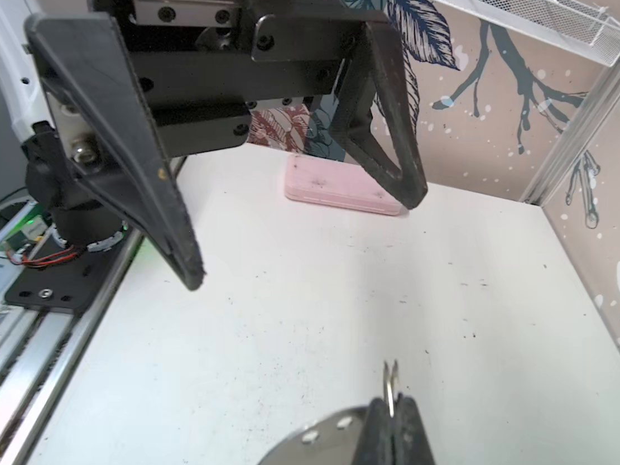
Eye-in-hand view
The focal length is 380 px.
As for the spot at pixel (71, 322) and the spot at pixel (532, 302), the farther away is the spot at pixel (532, 302).
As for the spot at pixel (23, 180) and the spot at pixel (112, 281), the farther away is the spot at pixel (23, 180).
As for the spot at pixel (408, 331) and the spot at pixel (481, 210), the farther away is the spot at pixel (481, 210).
